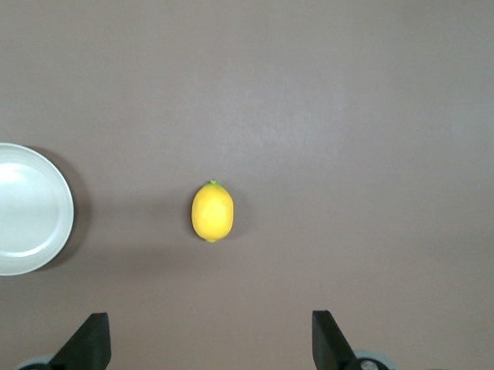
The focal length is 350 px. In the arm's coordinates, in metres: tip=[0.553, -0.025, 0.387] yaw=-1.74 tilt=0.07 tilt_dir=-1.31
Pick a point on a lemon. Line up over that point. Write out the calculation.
Lemon: pixel (213, 213)
Spot straight below the gripper: (209, 212)
Gap right in the image ~ 0.006 m
Gap up in the image ~ 0.000 m
Image right, in the arm's axes = (cos(yaw), sin(yaw)) = (cos(-1.74), sin(-1.74)) = (-0.168, -0.986)
Image up, in the arm's axes = (-sin(yaw), cos(yaw)) = (0.986, -0.168)
Move = gap right * image right + gap up * image up = 0.006 * (-0.168, -0.986) + 0.000 * (0.986, -0.168) = (-0.001, -0.006) m
Target = tip + move = (0.553, -0.025) + (-0.001, -0.006) = (0.552, -0.031) m
Length of the move = sqrt((-0.001)**2 + (-0.006)**2) = 0.006 m
Lined up already (within 0.02 m)? 0.006 < 0.02, so yes
